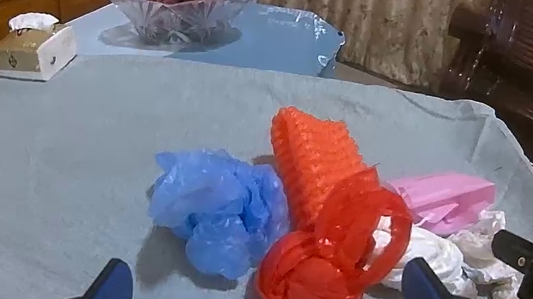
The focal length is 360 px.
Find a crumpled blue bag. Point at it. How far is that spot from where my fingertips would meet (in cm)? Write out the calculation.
Where the fingertips would meet: at (267, 260), depth ≈ 13.1 cm
Crumpled blue bag: at (216, 212), depth ≈ 18.1 cm
Ahead = object depth − fingertip depth = 18.1 − 13.1 = 5.0 cm
Right of the fingertips ≈ -2.6 cm
Down from the fingertips ≈ -1.2 cm
Distance = √(ahead² + right² + down²) = √(5.0² + (-2.6)² + (-1.2)²) = 5.8 cm
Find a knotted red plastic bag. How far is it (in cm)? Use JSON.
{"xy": [326, 264], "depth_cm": 15.6}
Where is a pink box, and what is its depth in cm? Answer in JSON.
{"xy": [447, 198], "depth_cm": 22.7}
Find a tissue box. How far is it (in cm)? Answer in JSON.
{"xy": [35, 54], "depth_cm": 37.3}
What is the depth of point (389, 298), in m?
0.195
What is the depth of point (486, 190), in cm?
22.7
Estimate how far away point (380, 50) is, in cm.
203.4
